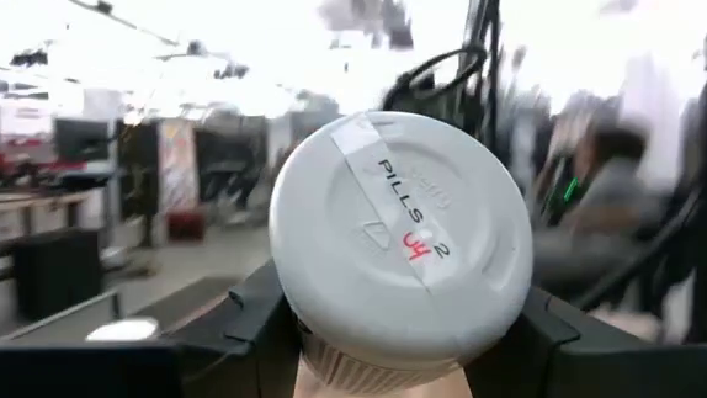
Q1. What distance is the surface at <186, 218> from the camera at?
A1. 449 cm

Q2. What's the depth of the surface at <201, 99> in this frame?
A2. 446 cm

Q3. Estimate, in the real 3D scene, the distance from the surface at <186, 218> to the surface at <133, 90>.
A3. 148 cm

